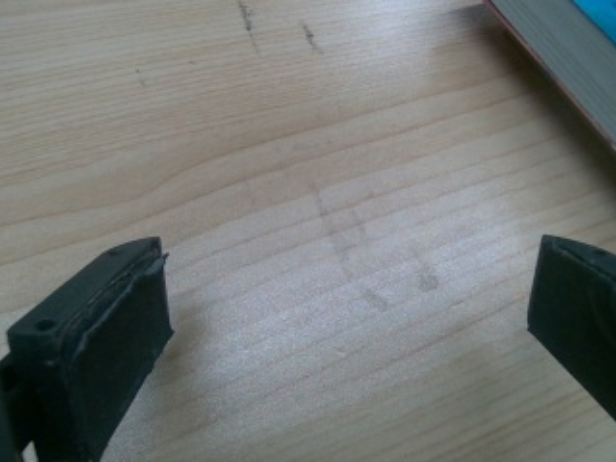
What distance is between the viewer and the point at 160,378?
0.104 m

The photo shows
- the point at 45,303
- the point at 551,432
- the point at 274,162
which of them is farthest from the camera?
the point at 274,162

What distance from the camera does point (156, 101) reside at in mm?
140

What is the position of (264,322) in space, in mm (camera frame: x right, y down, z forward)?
(-12, 24, 111)

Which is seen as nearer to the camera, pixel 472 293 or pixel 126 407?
pixel 126 407

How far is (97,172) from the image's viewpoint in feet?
0.416

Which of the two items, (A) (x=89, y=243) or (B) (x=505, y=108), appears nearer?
(A) (x=89, y=243)

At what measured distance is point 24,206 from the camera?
0.396 ft

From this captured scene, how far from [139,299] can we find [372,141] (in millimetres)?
92

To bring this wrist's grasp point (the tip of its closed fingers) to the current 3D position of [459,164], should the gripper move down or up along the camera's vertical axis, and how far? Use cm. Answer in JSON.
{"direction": "up", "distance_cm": 2.9}

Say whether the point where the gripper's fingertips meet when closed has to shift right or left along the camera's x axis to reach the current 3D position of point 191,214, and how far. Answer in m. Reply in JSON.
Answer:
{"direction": "left", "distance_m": 0.043}

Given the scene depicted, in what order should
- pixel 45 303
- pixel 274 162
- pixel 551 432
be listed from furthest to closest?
pixel 274 162 > pixel 551 432 > pixel 45 303

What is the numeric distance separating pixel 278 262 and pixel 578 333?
0.237 ft

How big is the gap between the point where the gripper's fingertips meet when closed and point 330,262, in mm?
6

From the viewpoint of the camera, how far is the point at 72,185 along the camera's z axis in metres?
0.124

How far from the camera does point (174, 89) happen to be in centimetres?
14.3

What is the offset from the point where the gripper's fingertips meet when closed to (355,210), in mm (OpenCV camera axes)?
(6, -14, 13)

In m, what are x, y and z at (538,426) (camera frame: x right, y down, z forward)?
(0.057, 0.049, 0.104)

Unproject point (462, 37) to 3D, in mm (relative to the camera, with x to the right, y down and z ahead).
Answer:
(61, -76, 164)

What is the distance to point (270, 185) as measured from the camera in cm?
12.9

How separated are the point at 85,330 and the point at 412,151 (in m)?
0.110

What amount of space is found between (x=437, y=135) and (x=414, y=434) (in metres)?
0.093

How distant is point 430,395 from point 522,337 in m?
0.031

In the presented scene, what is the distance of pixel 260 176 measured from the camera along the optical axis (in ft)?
0.426

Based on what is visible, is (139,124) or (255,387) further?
(139,124)

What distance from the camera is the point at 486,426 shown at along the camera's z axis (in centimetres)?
10.3

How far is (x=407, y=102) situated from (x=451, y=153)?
0.080 feet
